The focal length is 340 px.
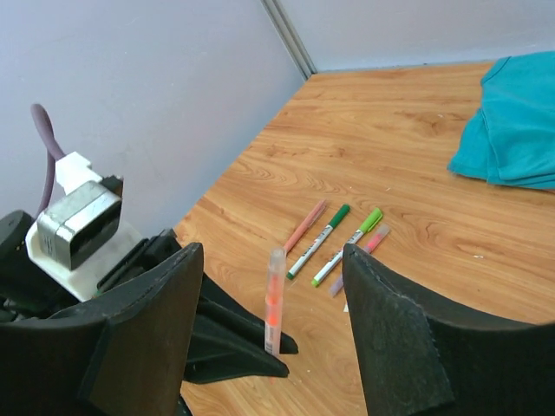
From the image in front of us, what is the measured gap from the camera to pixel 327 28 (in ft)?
2.538

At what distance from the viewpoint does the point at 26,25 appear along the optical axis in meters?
0.575

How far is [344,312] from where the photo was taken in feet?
1.352

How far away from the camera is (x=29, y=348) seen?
47 mm

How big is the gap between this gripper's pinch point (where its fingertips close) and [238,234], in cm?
47.9

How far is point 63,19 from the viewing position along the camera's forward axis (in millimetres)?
602

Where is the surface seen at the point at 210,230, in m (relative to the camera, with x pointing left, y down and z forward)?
(0.131, 0.049, 0.686)

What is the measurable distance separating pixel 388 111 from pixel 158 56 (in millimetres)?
488

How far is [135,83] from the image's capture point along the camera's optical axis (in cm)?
69.8

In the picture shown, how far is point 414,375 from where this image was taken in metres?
0.074

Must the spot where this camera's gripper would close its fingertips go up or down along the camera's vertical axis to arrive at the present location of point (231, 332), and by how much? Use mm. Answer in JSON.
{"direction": "down", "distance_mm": 65}

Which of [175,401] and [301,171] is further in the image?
[301,171]

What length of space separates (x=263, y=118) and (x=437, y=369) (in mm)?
883

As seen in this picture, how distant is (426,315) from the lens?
0.239 ft

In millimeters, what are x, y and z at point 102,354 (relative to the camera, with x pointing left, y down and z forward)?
(32, 28, 62)

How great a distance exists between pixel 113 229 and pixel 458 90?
0.572 metres

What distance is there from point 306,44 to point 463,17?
404 millimetres

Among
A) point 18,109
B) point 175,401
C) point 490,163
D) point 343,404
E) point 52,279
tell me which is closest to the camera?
point 175,401

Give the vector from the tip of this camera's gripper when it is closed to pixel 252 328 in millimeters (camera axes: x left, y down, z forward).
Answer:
(9, 65, 83)

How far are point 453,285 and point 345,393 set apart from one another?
0.163m

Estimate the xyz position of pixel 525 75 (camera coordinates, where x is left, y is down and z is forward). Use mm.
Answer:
(-340, -176, 452)

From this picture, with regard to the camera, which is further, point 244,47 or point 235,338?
point 244,47

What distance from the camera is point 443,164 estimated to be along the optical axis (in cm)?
47.7

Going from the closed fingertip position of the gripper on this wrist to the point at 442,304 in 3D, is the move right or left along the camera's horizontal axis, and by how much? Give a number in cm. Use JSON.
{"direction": "right", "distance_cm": 4.8}

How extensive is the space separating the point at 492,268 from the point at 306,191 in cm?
31.5

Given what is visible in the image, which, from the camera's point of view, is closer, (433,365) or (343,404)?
(433,365)

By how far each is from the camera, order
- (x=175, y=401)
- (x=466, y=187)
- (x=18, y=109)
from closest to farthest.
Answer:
(x=175, y=401) → (x=466, y=187) → (x=18, y=109)
